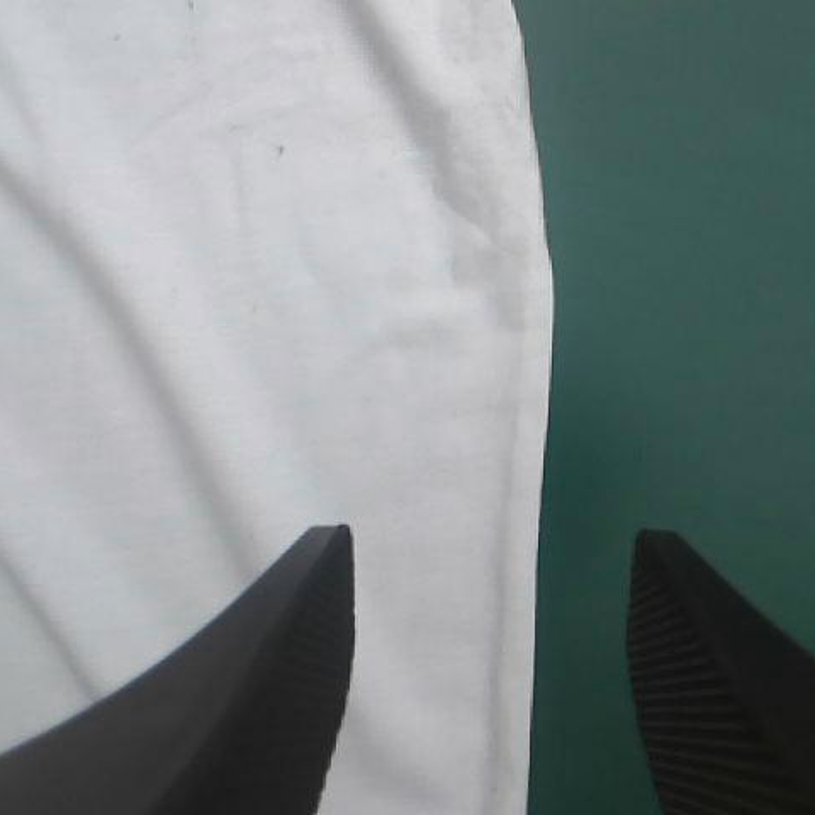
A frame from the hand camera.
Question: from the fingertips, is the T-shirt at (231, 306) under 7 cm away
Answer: No

